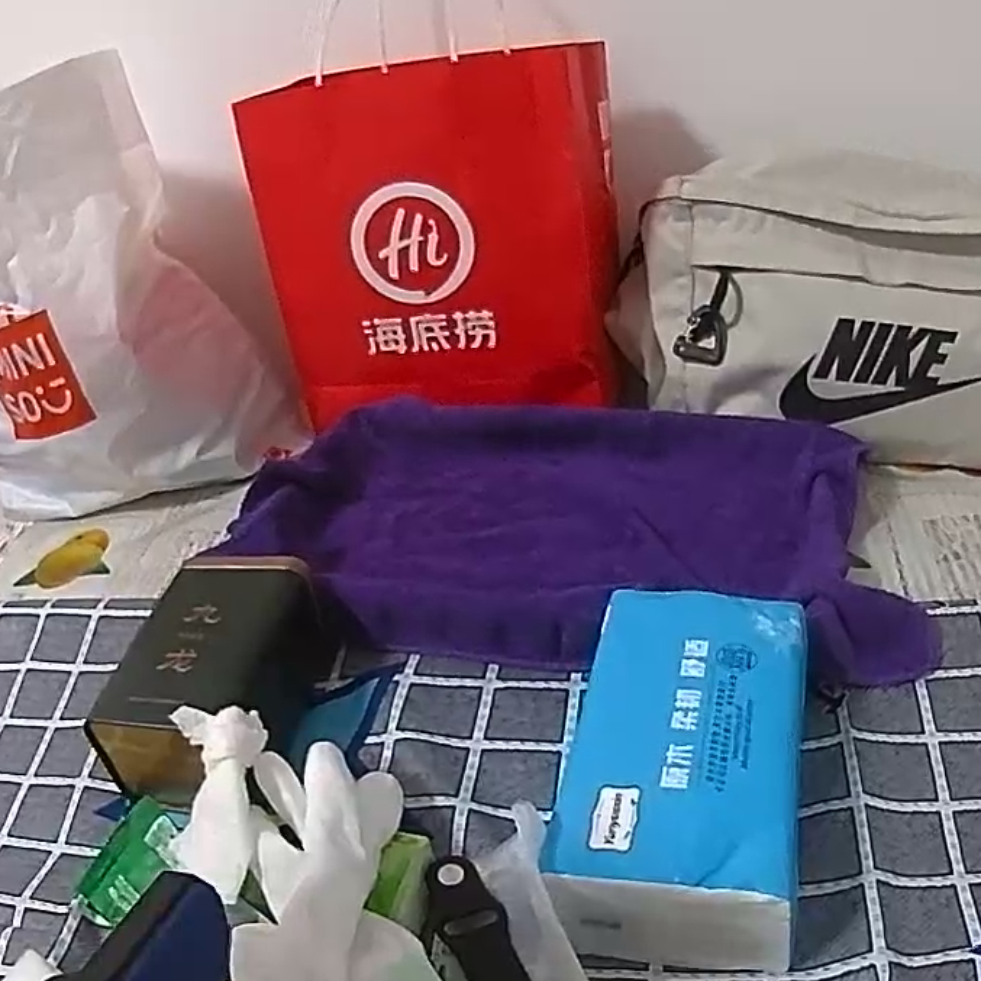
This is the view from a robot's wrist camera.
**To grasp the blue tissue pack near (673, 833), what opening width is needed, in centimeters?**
The blue tissue pack near (673, 833) is approximately 9 centimeters in width.

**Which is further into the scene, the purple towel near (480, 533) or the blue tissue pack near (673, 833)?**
Between the purple towel near (480, 533) and the blue tissue pack near (673, 833), the object deeper in the scene is the purple towel.

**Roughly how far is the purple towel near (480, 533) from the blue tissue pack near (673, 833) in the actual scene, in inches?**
The Euclidean distance from the purple towel near (480, 533) to the blue tissue pack near (673, 833) measures 11 inches.

